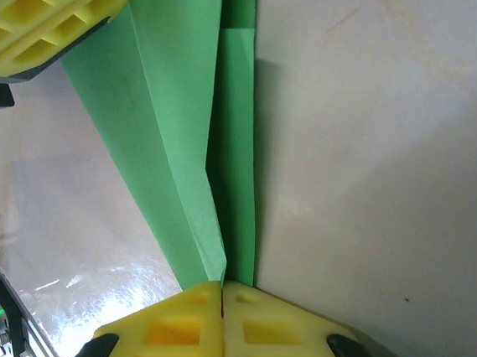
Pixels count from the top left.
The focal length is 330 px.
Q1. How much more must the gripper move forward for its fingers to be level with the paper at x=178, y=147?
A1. 1.5 centimetres more.

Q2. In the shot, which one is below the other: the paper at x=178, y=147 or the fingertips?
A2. In the shot, the fingertips are below the paper at x=178, y=147.

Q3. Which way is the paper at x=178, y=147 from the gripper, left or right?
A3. My answer: left.

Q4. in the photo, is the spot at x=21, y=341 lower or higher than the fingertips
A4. The spot at x=21, y=341 is lower in the photo.

